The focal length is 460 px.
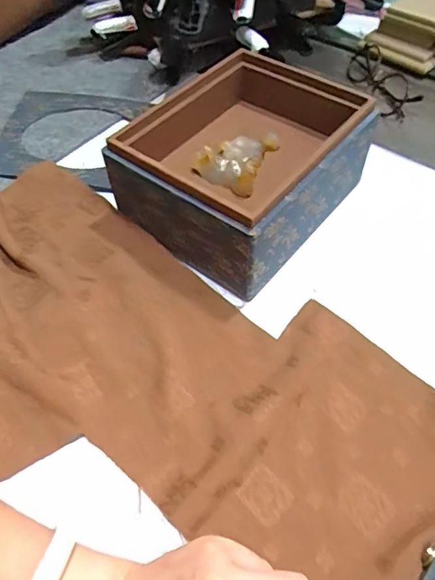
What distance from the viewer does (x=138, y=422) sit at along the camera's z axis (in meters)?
0.353

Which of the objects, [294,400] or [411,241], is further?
[411,241]

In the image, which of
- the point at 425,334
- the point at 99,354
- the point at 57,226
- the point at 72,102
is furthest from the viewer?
the point at 72,102

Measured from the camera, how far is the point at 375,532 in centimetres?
29.7

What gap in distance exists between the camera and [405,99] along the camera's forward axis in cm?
57.0

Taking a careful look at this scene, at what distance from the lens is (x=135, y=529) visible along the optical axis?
0.311 meters

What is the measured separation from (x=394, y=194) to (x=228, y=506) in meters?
0.355

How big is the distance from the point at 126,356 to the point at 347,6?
2.020ft

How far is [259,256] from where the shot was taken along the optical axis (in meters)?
0.384

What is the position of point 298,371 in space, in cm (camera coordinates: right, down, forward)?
(6.6, 6.6, 37.4)

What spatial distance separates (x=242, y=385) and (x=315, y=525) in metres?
0.112

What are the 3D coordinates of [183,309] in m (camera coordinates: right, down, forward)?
(-0.031, 0.018, 0.421)

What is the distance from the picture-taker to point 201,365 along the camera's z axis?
0.382 metres

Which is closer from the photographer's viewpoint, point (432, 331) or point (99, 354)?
point (99, 354)

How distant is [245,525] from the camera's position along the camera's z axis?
30.7cm

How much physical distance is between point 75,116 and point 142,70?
0.132 m

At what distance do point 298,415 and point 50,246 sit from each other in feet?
0.891

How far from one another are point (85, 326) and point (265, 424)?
166 mm

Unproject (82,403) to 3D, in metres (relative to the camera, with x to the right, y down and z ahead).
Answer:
(-0.106, 0.090, 0.360)

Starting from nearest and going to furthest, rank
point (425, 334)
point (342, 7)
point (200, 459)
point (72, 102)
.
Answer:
point (200, 459)
point (425, 334)
point (72, 102)
point (342, 7)

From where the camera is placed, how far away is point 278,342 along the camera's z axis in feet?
1.302

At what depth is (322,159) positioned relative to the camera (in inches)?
15.48

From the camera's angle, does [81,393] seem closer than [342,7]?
Yes
